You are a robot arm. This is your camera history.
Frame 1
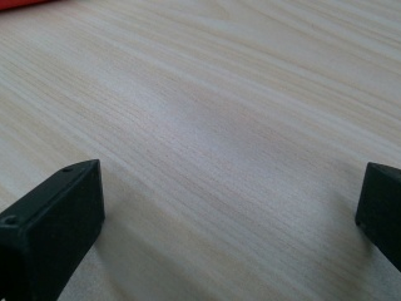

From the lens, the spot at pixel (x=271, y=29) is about 0.145 meters away.
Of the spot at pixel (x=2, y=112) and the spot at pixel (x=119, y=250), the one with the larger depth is the spot at pixel (x=2, y=112).
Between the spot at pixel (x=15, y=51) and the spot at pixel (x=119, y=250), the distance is 0.116 meters.
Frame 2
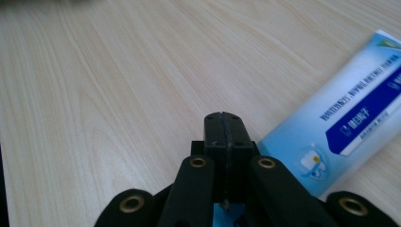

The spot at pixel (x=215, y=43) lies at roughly 0.180 meters from the camera.
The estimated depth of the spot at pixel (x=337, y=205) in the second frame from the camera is 0.053 meters.
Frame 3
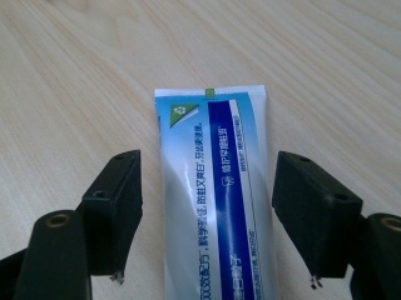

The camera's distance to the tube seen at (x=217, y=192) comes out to 0.110 meters.
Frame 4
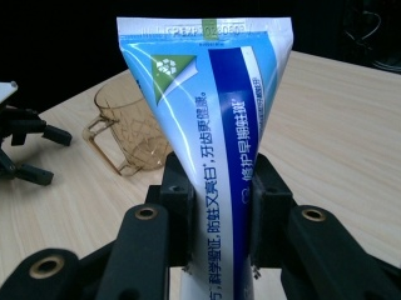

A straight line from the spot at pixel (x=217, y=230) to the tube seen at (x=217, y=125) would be 0.032 meters long.
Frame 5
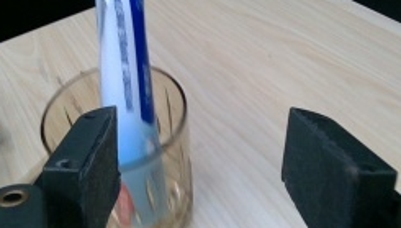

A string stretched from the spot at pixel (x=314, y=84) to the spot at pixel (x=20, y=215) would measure 0.312 meters.
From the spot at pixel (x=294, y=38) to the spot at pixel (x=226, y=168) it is 0.180 meters.
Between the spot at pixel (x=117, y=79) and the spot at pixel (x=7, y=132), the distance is 0.203 meters.
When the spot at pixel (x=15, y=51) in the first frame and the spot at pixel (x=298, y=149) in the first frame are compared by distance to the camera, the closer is the spot at pixel (x=298, y=149) in the first frame.
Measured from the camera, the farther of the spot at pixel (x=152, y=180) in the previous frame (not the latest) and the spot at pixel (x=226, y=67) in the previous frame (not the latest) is the spot at pixel (x=152, y=180) in the previous frame (not the latest).
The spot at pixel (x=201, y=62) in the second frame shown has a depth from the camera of 0.173 meters.
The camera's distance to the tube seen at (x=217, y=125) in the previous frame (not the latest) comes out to 0.081 meters.
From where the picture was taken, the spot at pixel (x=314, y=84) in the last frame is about 0.337 meters away.
